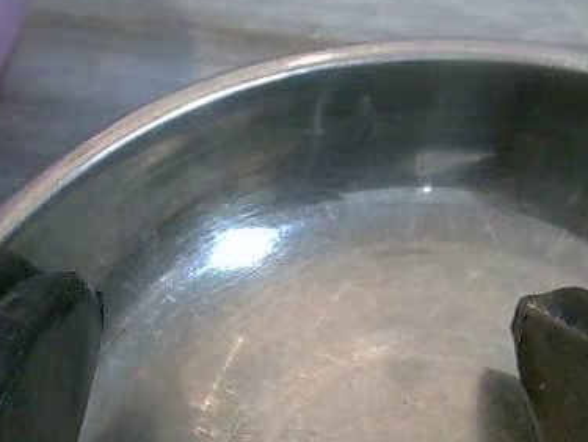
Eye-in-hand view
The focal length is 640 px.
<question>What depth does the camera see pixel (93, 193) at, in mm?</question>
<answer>105 mm</answer>
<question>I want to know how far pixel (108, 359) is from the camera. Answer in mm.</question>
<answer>111 mm</answer>
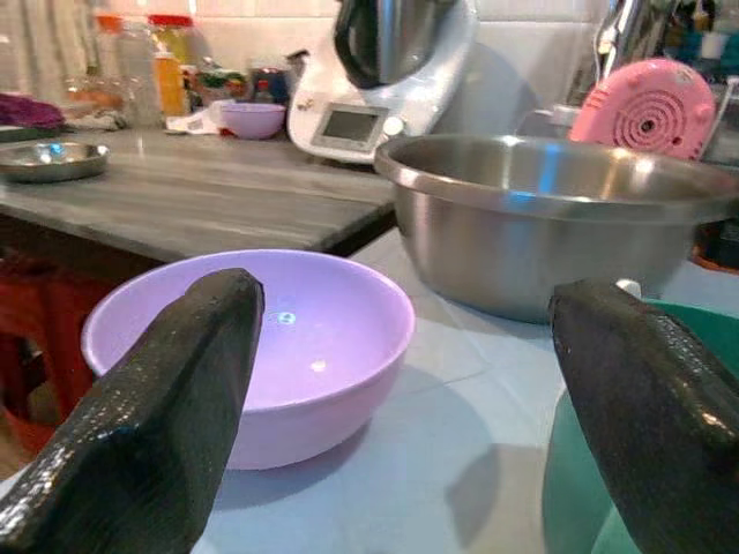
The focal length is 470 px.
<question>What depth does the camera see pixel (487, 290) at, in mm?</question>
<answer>337 mm</answer>
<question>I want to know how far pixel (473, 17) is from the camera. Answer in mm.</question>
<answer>775 mm</answer>
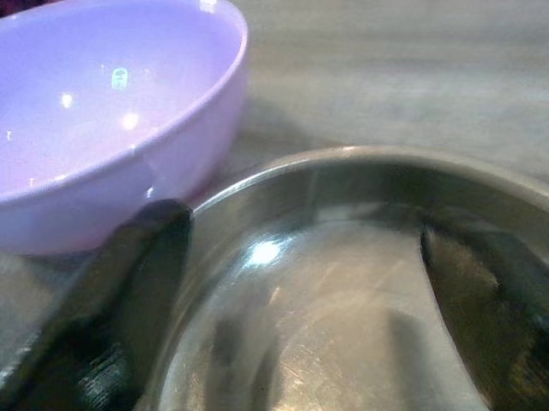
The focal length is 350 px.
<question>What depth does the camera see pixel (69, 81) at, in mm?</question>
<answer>185 mm</answer>
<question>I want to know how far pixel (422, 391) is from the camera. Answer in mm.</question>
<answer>103 mm</answer>
